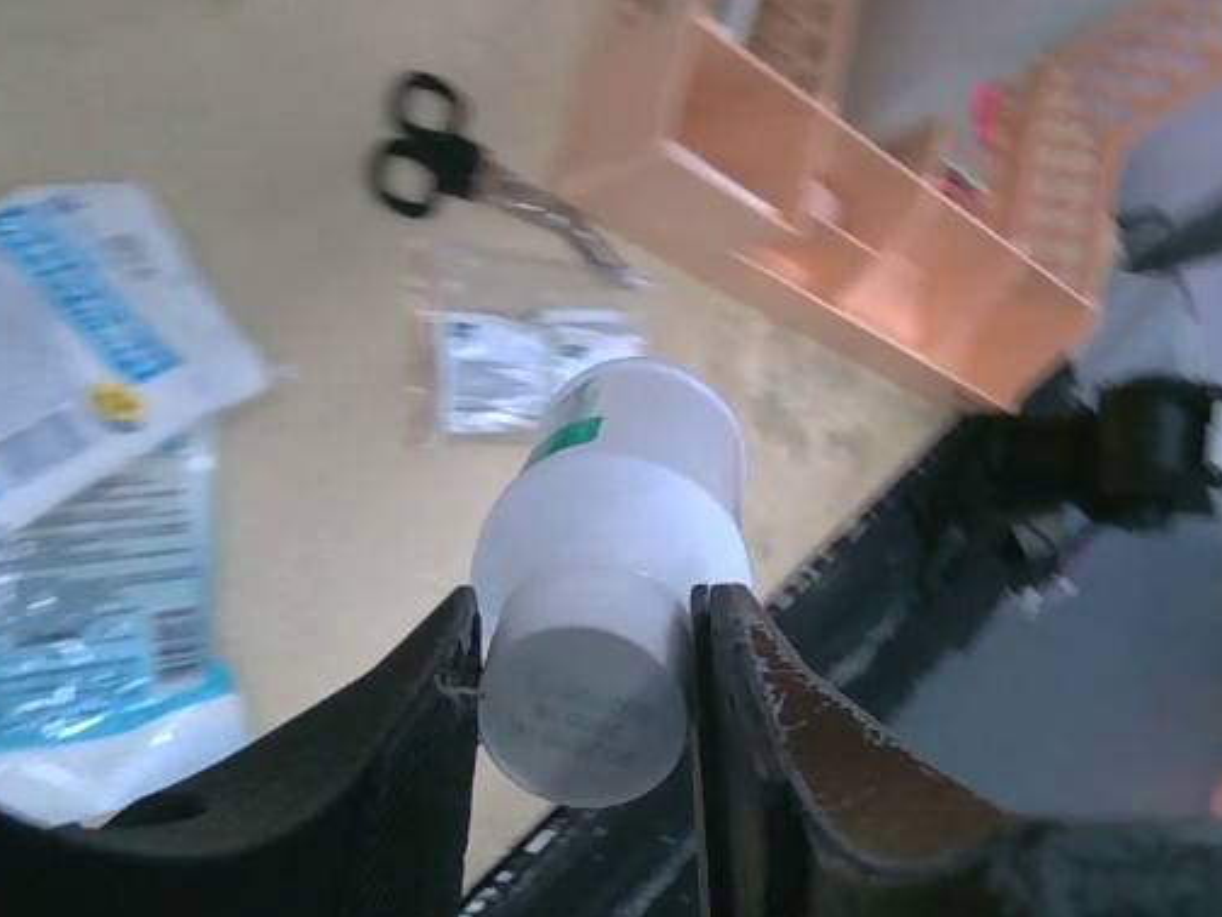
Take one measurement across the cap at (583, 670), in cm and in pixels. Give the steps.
Physical size ≈ 3.2 cm
Endpoints: (583, 566), (583, 806)
Size in pixels = 806 - 566 = 240 px
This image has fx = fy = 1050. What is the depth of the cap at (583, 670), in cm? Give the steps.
Depth = focal length · physical size / size in pixels = 1050 · 3.2 / 240 = 14.0 cm
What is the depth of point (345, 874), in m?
0.074
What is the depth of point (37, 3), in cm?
35.8
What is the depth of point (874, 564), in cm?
61.6
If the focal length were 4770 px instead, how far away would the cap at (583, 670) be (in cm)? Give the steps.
Depth = focal length · physical size / size in pixels = 4770 · 3.2 / 240 = 63.6 cm
